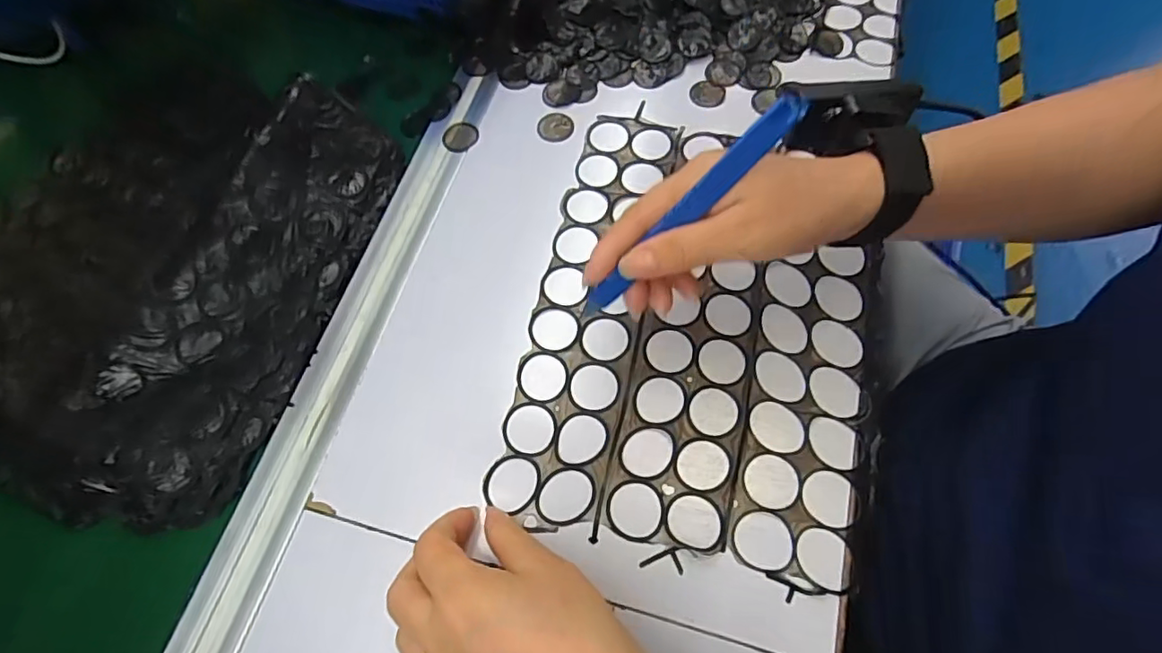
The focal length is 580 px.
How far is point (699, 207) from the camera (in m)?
0.279
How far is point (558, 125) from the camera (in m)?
0.445
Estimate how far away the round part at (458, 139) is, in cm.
44.7
